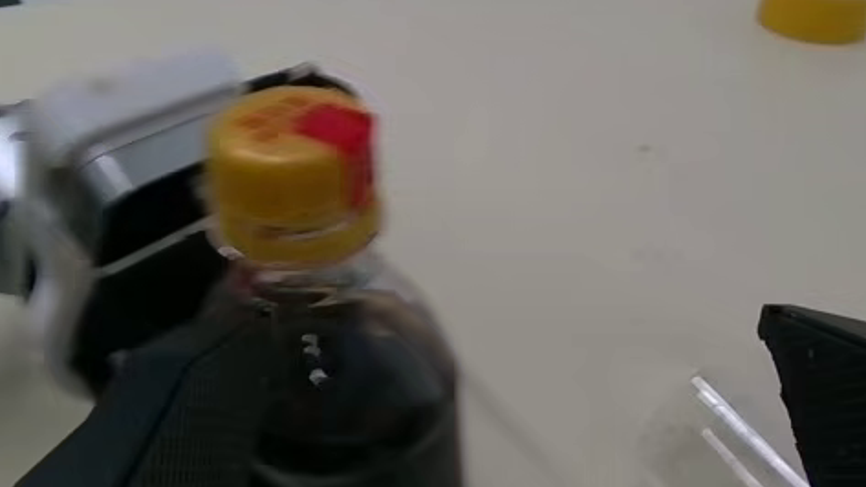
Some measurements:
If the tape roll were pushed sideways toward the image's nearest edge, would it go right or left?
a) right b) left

a)

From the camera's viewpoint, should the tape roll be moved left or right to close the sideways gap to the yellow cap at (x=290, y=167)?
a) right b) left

b)

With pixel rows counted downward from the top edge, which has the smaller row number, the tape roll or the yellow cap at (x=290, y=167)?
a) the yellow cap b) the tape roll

b)

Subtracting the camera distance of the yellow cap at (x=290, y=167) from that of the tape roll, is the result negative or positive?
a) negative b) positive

b)

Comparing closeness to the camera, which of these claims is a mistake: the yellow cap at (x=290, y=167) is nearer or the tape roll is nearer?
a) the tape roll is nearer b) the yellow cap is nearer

a)

